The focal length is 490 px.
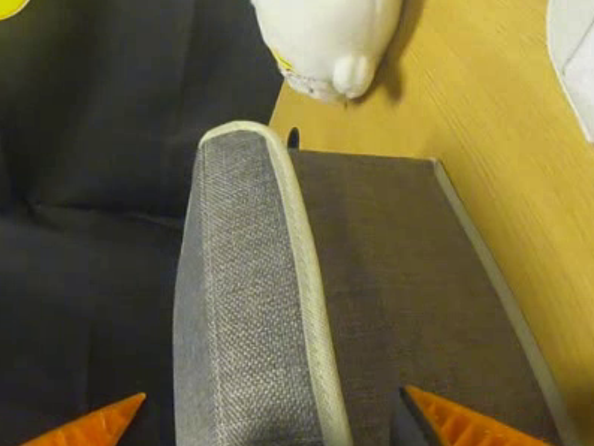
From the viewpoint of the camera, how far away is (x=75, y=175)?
1051 millimetres

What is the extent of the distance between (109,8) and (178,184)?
50.4 centimetres

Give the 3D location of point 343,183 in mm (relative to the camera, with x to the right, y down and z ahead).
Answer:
(29, -28, 301)

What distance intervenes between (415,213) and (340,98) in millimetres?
228

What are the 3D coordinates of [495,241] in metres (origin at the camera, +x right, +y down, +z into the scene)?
(0.133, 0.015, 0.310)

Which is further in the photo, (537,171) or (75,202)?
(75,202)

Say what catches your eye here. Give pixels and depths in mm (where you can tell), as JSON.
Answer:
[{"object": "storage box", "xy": [331, 324]}, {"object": "plush penguin", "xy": [316, 2], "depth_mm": 381}]

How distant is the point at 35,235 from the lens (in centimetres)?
99.6

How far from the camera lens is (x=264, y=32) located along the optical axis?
17.67 inches

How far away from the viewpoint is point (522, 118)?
281 mm

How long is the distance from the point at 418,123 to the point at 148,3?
1.897 ft

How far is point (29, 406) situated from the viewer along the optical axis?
76.7cm

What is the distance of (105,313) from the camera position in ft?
3.084

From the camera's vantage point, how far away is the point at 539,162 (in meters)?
0.270

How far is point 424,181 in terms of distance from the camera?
12.97 inches

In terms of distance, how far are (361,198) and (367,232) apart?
0.030 m

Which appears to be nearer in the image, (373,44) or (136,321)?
(373,44)

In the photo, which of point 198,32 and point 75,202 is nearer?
point 198,32
